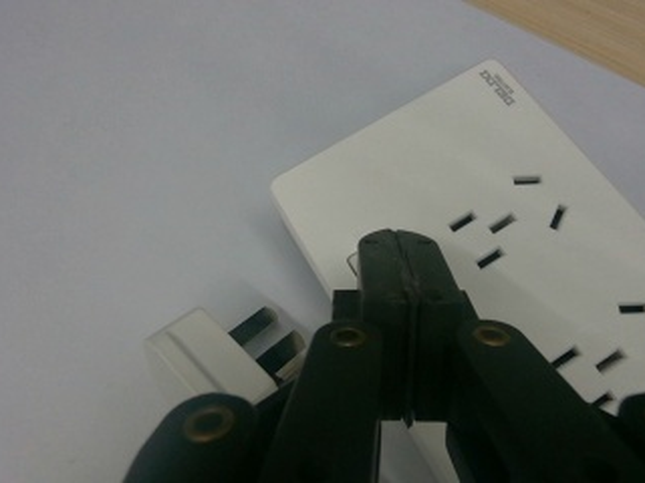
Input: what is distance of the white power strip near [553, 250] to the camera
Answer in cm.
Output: Roughly 11.5cm.
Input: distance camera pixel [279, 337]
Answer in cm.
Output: Roughly 14.5cm.
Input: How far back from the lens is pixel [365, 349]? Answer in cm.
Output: Roughly 6.8cm.
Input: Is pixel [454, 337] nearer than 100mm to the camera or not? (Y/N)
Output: Y.
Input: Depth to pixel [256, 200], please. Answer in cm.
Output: Roughly 16.3cm.
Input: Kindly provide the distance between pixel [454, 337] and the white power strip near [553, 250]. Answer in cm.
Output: Roughly 6.3cm.
